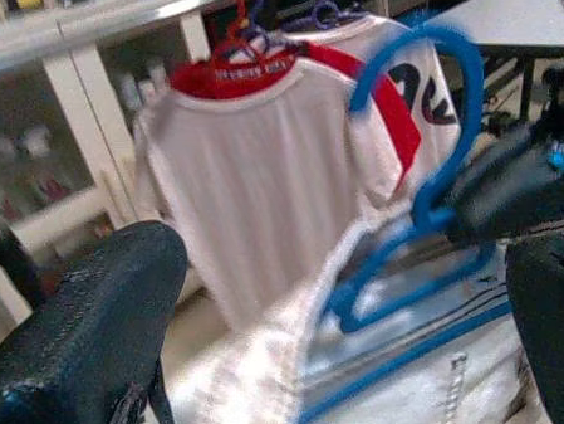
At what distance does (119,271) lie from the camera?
0.266 feet

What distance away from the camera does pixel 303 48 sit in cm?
69.5

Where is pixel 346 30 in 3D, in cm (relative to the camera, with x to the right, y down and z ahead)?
(8.9, -25.1, 70.7)

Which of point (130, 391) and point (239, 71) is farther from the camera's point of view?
point (239, 71)

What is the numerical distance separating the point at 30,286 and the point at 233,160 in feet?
1.021

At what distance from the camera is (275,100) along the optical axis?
2.302 feet

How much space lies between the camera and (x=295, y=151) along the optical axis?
74.0 cm

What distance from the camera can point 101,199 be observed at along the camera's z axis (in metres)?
1.139

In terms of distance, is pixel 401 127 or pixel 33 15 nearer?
pixel 401 127

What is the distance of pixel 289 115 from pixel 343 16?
0.177 m

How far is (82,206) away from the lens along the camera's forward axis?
1119mm

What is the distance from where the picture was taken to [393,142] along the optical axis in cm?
74.2

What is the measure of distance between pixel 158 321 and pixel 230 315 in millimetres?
811

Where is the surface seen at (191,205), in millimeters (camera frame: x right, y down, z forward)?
(-136, -9, 775)

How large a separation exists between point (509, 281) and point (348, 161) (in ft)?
2.120

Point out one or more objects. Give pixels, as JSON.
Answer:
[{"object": "hanger", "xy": [470, 105]}]

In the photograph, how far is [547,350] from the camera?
3.53 inches

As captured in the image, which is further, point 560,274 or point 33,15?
point 33,15
